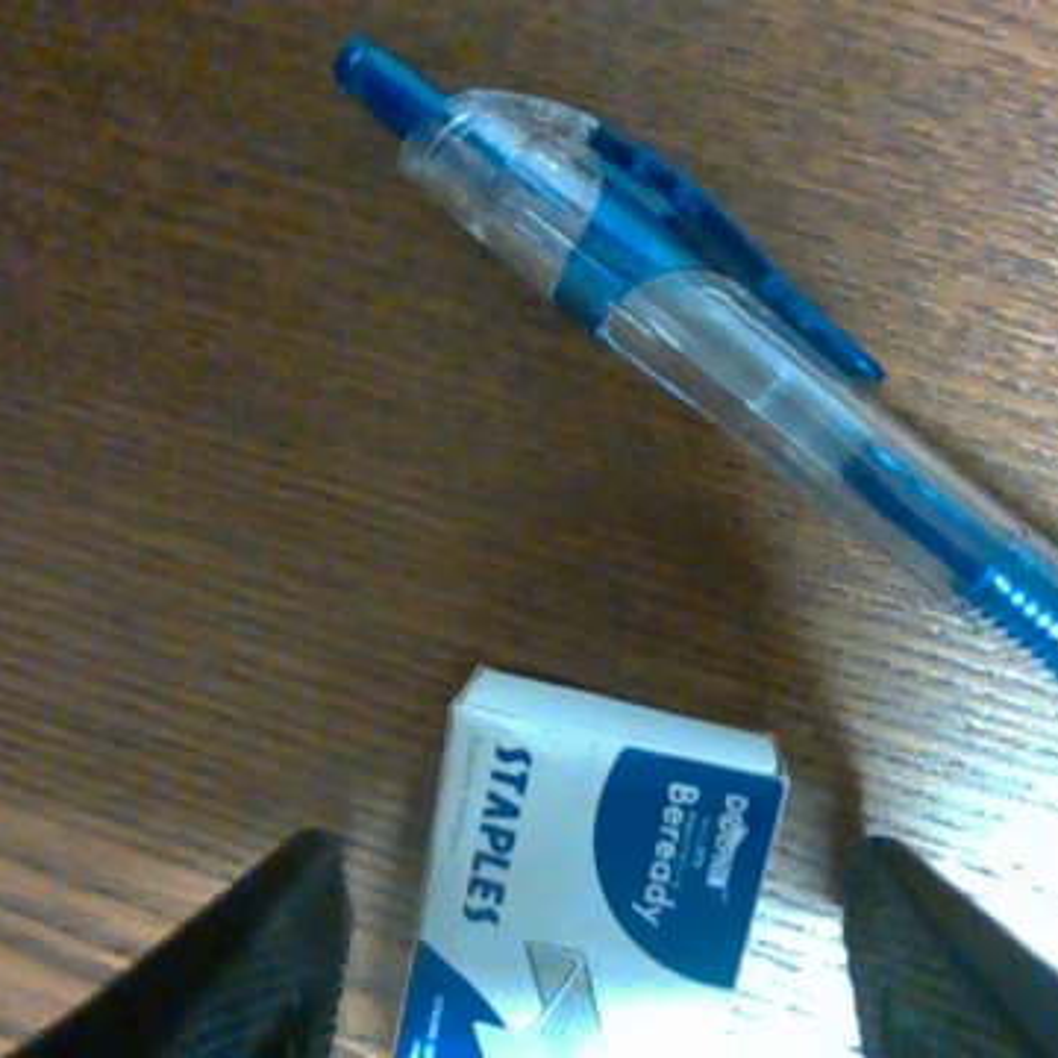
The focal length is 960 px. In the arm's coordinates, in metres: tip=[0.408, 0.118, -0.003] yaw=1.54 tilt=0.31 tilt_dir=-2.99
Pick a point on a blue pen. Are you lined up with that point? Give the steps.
Blue pen: pixel (565, 195)
Where the gripper would land: (597, 875)
Error right in the image ≈ -0.003 m
Error up in the image ≈ 0.065 m
Image right, in the arm's axes = (cos(yaw), sin(yaw)) = (cos(1.54), sin(1.54)) = (0.031, 1.000)
Image up, in the arm's axes = (-sin(yaw), cos(yaw)) = (-1.000, 0.031)
Move = error right · image right + error up · image up = -0.003 · (0.031, 1.000) + 0.065 · (-1.000, 0.031) = (-0.065, -0.001) m
Target = tip + move = (0.408, 0.118) + (-0.065, -0.001) = (0.343, 0.117) m
Length of the move = √((-0.065)² + (-0.001)²) = 0.065 m
Lined up (within 0.02 m)? 0.065 ≥ 0.02, so no
